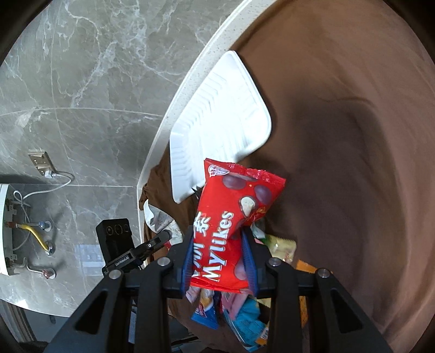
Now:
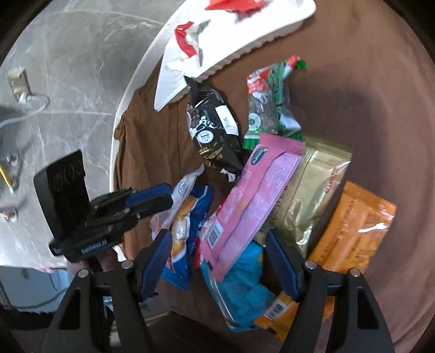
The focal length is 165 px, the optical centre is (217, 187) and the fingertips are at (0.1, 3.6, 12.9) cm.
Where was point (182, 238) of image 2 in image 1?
[210, 295]
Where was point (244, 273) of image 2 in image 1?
[247, 314]
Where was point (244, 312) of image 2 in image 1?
[249, 336]
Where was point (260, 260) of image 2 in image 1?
[257, 306]
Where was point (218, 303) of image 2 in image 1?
[235, 334]
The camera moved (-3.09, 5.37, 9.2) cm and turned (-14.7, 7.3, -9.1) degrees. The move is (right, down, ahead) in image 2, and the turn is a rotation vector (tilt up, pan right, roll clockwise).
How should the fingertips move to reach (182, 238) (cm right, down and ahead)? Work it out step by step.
In image 1: (210, 295)
Lens distortion: too large to triangulate
Depth ≈ 18.2 cm
Right of the camera ≈ -4.0 cm
Down from the camera ≈ 6.0 cm
From the fingertips = (right, down, depth) - fingertips = (-4.0, 6.0, 18.2) - (0.1, 3.6, 12.9) = (-4.1, 2.4, 5.3) cm
Would the fingertips close on that exact spot? no
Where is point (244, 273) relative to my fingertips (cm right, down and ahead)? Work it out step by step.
In image 1: (247, 314)
Lens distortion: noticeable, but triangulation still works here
With the camera's turn undone = (247, 314) rotated by (14.7, -7.3, 9.1) degrees = (209, 257)
Disparity in x = 209 - 244 = -35 px
Pixels from centre = 209 - 217 = -8 px
Depth = (focal length · move right - pixels from centre · move ahead) / disparity = (165 · (-3.09) - (-8) · 9.2) / (-35) = (-509.85 - (-73.6)) / (-35) = -436.25 / (-35) = 12.5 cm
Right of the camera ≈ 2.3 cm
Down from the camera ≈ 7.3 cm
From the fingertips = (right, down, depth) - fingertips = (2.3, 7.3, 12.5) - (0.1, 3.6, 12.9) = (2.2, 3.7, -0.4) cm
Would the fingertips close on that exact spot? no
